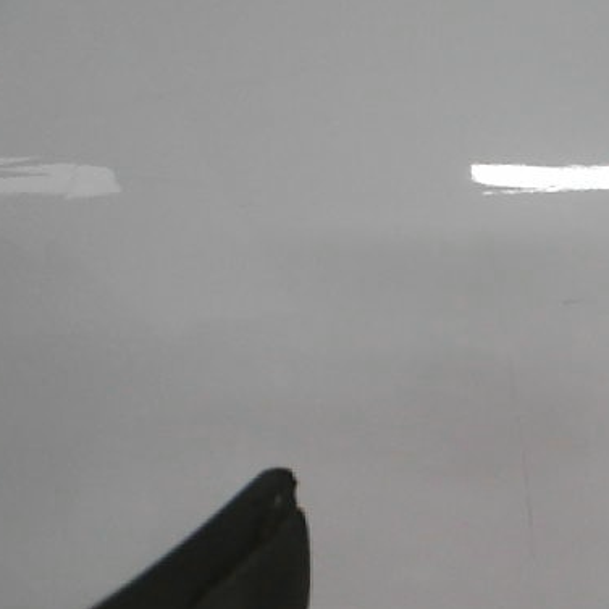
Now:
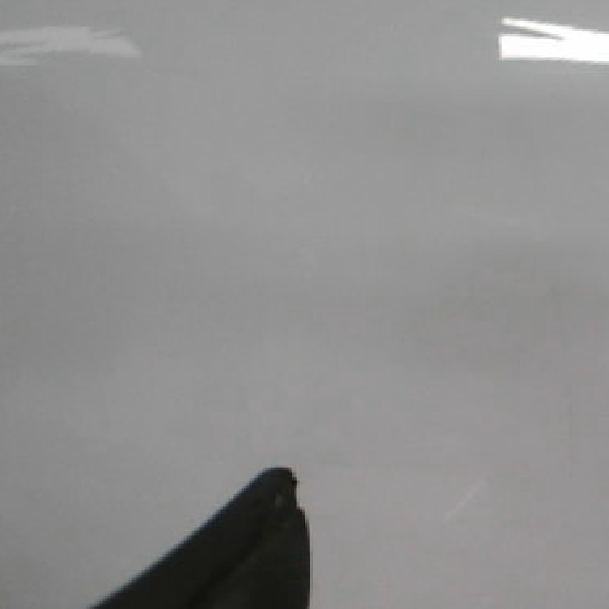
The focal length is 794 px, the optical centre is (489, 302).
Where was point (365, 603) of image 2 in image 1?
out of view
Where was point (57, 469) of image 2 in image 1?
[17, 580]
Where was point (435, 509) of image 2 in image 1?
out of view
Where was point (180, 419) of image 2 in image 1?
[144, 522]
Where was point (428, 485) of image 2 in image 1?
[393, 583]
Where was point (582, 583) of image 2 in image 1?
out of view
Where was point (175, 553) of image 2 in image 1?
on the gripper
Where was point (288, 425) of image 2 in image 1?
hidden
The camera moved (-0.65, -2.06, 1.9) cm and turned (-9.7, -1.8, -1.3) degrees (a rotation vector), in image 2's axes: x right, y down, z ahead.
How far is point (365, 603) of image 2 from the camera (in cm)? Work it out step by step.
Match in image 1: out of view, so can't triangulate
Depth ≈ 40.3 cm
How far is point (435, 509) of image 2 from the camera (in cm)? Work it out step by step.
Match in image 1: out of view, so can't triangulate
Depth ≈ 37.9 cm
